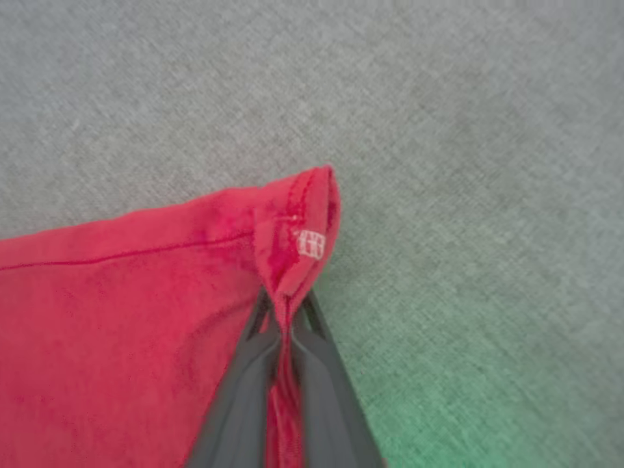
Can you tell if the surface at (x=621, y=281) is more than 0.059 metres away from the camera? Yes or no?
Yes.
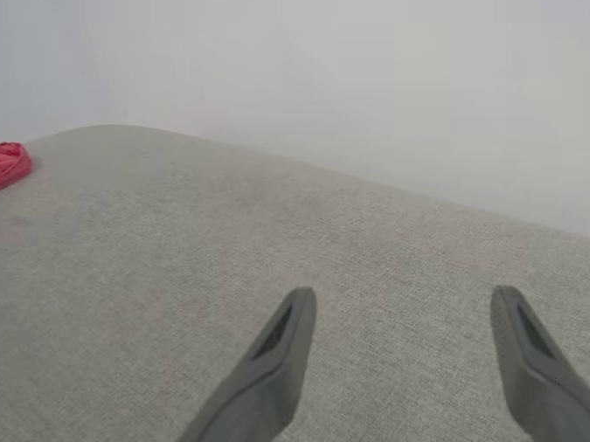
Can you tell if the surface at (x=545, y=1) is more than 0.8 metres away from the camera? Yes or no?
No.
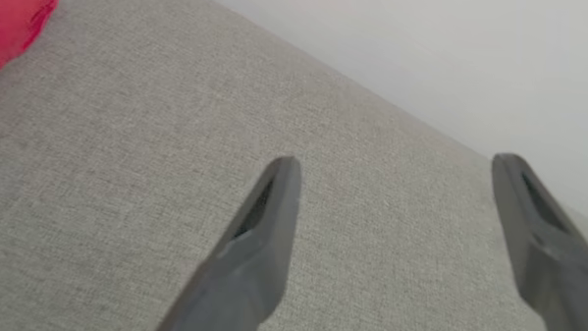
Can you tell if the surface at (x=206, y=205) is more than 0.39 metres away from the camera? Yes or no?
No.
